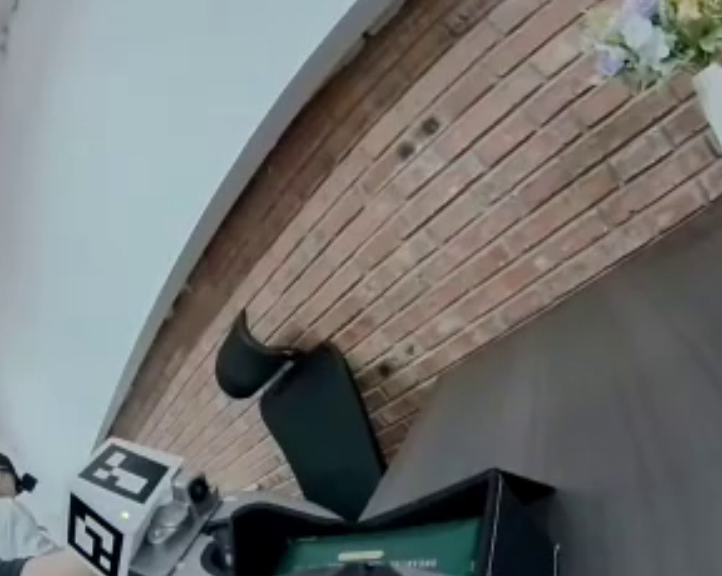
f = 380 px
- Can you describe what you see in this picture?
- A tilted view of a room with a brick wall, a black chair, a dark grey surface, some flowers in a corner, and a device with black-and-white square markers near a black and green object at the bottom.
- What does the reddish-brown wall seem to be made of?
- Brick
- Is the spot at pixel (121, 449) nearer the camera than the container located at (517, 519), or is it the reverse?
- the container located at (517, 519)
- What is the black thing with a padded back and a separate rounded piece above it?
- A chair with a headrest
